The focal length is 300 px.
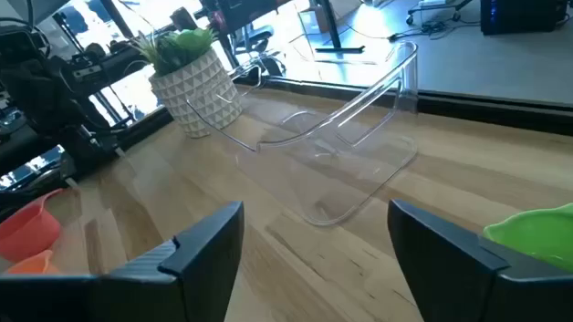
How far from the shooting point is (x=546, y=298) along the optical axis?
0.156 ft

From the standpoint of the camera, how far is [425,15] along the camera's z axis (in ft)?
10.761

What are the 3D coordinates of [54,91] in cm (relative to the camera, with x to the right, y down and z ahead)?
(-35.7, -10.6, 45.4)

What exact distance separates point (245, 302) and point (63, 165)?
1.995ft

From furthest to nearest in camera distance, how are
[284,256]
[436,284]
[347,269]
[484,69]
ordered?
[484,69] > [284,256] > [347,269] > [436,284]

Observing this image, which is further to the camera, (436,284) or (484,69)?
(484,69)

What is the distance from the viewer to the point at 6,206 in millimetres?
578

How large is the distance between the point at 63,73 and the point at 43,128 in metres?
0.152

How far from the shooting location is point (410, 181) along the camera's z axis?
281 millimetres

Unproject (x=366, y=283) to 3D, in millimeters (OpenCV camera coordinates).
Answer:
(60, 92, 219)

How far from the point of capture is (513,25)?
2322mm

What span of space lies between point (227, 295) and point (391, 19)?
163.58 inches

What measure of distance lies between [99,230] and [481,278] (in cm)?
48.3

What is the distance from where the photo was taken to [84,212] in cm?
48.8

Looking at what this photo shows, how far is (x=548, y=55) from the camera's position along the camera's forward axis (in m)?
1.896

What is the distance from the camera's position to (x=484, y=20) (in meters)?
2.457

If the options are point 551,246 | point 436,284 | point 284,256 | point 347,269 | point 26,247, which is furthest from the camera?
point 26,247

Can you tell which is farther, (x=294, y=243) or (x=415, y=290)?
(x=294, y=243)

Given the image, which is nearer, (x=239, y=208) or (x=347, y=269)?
(x=239, y=208)

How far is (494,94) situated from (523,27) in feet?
3.350

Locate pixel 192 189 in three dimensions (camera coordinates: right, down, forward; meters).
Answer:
(-0.134, 0.040, 0.421)

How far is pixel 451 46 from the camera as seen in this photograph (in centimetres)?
252.4

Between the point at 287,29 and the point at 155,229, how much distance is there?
3.661 m
